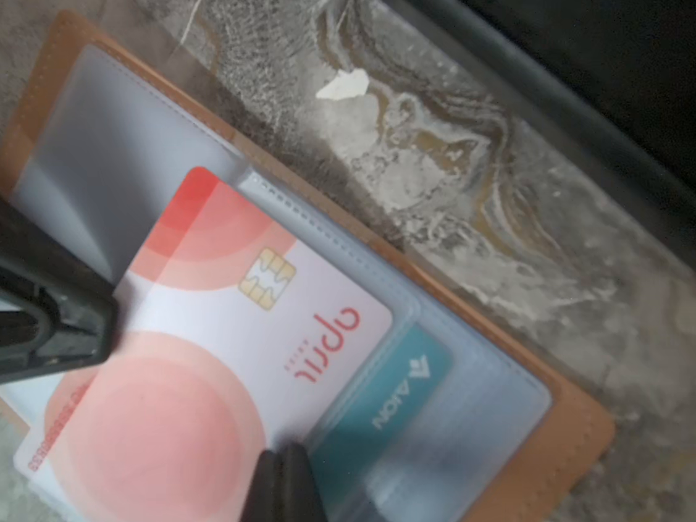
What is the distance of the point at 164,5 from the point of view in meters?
0.110

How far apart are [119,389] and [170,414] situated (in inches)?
0.54

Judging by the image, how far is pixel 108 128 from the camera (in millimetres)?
107

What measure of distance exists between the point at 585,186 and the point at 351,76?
0.056 meters

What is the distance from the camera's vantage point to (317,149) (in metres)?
0.104

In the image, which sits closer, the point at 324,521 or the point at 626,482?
the point at 324,521

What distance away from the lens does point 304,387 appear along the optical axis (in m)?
0.092

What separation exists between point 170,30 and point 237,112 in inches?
1.28

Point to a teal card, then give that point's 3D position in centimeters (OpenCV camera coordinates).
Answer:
(391, 390), at (0.8, 2.6, 9.3)

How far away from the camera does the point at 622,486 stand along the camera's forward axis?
0.317 ft

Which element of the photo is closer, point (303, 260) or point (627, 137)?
point (627, 137)

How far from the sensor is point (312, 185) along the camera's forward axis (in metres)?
0.104

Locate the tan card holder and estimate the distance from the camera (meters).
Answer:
(572, 435), 0.097 meters

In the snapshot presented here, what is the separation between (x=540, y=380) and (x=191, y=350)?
0.075 metres

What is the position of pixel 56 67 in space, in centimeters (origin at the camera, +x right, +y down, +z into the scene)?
(-9.3, -5.8, 11.5)

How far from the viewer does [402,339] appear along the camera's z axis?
92 mm

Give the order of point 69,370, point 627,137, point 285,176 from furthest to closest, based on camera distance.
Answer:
1. point 285,176
2. point 69,370
3. point 627,137

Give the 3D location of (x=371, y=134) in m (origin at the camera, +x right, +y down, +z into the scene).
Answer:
(0.005, -0.029, 0.102)

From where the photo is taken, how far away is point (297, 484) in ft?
0.263
